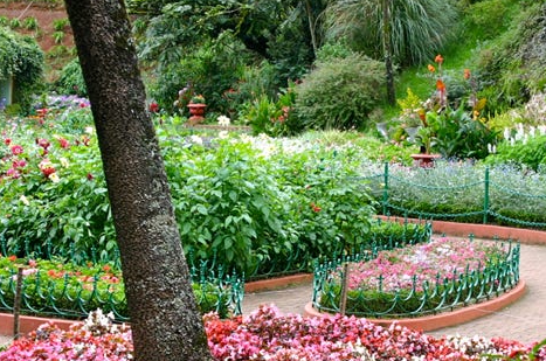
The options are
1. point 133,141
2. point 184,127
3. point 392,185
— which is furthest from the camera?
point 184,127

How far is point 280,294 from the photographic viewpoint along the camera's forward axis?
9412mm

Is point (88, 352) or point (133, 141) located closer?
point (133, 141)

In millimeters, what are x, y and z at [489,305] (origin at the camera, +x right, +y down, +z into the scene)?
(1964, 1135, 8760)

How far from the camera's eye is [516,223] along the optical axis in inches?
511

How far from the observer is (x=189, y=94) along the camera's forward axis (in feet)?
102

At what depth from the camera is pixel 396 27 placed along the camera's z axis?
26702mm

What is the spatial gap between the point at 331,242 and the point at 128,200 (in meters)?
5.70

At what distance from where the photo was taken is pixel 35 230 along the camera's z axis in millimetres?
9795

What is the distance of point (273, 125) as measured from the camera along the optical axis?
23646mm

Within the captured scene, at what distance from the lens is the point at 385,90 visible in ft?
80.2

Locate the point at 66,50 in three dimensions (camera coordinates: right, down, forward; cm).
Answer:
(-898, -563, 4311)

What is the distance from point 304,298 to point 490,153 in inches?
317

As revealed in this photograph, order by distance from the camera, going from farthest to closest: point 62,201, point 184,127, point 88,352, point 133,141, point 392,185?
point 184,127
point 392,185
point 62,201
point 88,352
point 133,141

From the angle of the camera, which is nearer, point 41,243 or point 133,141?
point 133,141

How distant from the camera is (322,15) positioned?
29399 mm

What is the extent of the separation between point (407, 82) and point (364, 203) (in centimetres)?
1563

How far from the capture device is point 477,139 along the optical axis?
16.8m

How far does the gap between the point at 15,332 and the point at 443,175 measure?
842 cm

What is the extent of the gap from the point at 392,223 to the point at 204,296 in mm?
4387

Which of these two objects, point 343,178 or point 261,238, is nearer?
point 261,238

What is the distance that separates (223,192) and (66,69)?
31.5 metres

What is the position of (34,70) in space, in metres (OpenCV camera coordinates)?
(-8.49, -3.91, 35.40)
